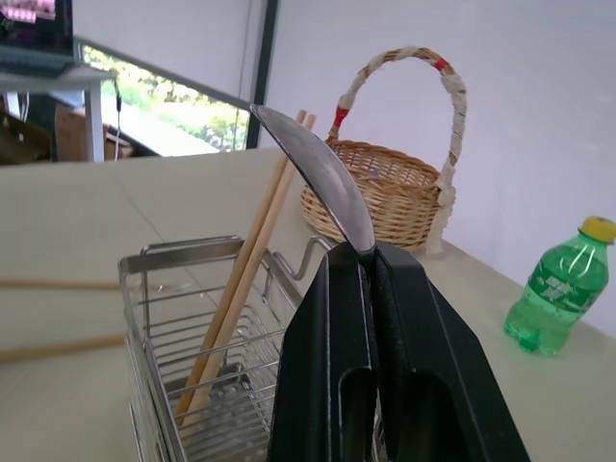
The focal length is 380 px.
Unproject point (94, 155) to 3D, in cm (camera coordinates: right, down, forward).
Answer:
(-73.3, -26.1, 130.8)

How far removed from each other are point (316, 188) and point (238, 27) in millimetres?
1137

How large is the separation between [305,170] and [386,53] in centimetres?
45.6

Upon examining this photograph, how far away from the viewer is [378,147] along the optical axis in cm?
60.4

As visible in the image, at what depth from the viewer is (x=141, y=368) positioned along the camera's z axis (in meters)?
0.152

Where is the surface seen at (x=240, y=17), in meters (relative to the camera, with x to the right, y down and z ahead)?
(-0.181, -0.594, 1.048)

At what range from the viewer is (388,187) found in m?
0.453

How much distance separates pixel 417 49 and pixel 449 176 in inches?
6.26

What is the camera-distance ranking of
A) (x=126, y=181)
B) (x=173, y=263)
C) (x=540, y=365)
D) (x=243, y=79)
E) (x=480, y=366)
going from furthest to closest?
(x=243, y=79), (x=126, y=181), (x=540, y=365), (x=173, y=263), (x=480, y=366)

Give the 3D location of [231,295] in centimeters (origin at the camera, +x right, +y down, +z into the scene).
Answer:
(-4.2, 3.7, 21.6)

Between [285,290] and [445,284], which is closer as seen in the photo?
[285,290]

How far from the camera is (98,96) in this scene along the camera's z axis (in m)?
1.206

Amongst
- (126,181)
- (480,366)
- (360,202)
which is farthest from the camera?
(126,181)

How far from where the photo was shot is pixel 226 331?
21.2 cm

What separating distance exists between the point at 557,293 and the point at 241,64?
997mm

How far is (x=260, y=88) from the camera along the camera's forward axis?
1087 mm

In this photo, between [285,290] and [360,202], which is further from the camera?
[285,290]

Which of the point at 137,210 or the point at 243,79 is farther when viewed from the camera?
the point at 243,79

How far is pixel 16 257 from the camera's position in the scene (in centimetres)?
36.4

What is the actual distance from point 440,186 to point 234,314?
35.2 centimetres

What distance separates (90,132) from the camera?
49.86 inches

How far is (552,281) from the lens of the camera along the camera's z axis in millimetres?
370

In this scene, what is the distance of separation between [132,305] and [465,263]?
1.568 feet
